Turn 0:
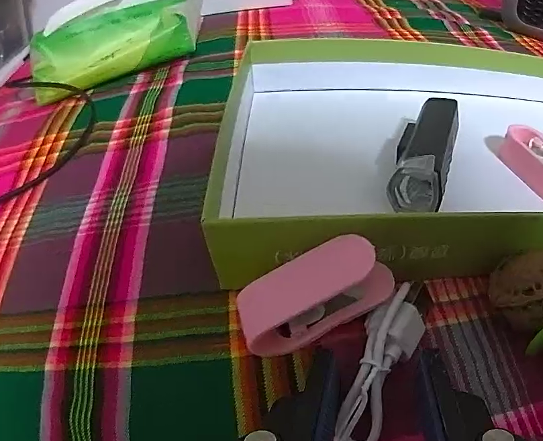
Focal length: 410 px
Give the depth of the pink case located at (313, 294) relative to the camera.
Approx. 4.6 inches.
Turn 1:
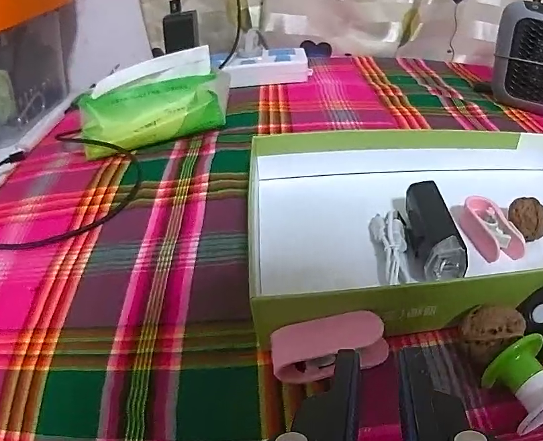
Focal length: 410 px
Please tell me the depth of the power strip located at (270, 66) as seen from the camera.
Approx. 18.3 inches.
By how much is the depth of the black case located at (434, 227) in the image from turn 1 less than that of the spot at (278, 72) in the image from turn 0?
1.4 inches.
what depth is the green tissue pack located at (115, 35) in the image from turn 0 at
Approx. 11.1 inches.
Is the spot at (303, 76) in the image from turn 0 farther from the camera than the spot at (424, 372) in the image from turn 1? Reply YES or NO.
YES.
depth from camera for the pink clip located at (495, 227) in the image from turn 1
Approx. 8.7 inches.
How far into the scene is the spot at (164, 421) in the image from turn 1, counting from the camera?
Approx. 6.3 inches.
